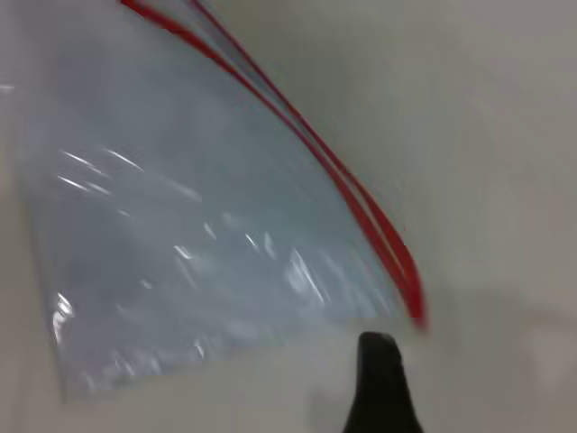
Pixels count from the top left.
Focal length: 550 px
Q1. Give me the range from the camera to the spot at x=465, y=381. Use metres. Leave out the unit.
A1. 0.325

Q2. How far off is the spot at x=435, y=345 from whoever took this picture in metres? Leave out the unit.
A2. 0.330

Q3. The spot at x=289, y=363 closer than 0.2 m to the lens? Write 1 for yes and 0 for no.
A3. 0

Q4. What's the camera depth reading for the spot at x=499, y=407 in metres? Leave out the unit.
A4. 0.321

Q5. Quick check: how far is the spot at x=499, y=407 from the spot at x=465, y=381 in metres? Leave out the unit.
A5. 0.023

